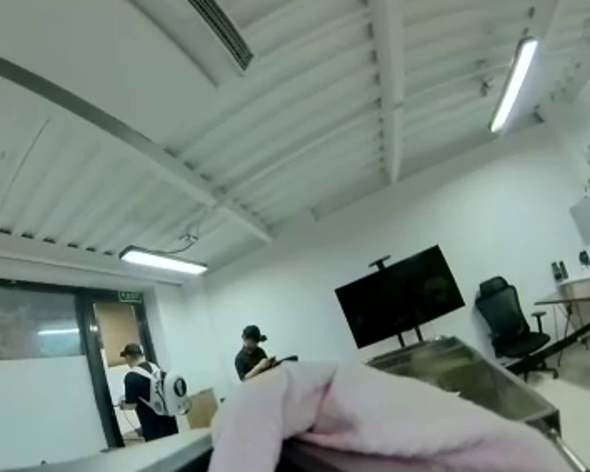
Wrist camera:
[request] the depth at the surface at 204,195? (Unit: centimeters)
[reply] 225.0 centimeters
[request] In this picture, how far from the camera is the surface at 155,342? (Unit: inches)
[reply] 115.1 inches
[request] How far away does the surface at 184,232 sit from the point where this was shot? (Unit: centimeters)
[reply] 283.2 centimeters
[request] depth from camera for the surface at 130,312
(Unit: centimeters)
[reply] 288.2 centimeters
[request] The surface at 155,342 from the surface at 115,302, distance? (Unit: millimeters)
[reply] 800 millimeters
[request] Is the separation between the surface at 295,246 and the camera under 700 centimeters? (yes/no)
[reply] yes
